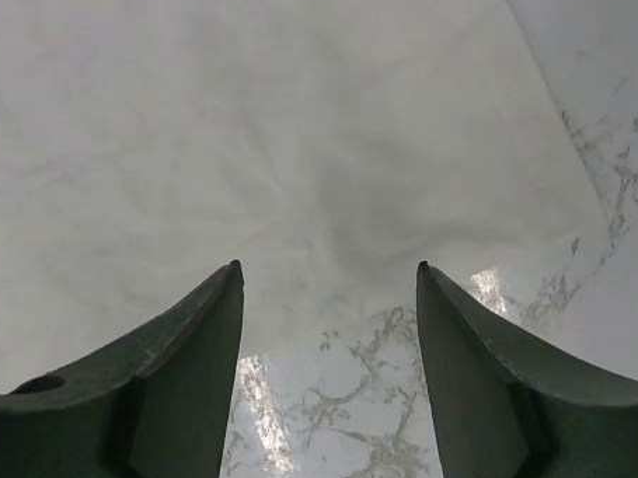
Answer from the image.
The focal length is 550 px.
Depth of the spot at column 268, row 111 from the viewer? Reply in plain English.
Depth: 21.5 cm.

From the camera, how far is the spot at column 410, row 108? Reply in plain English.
Around 20.8 cm.

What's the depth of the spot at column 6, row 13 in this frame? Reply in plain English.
22.4 cm or so.

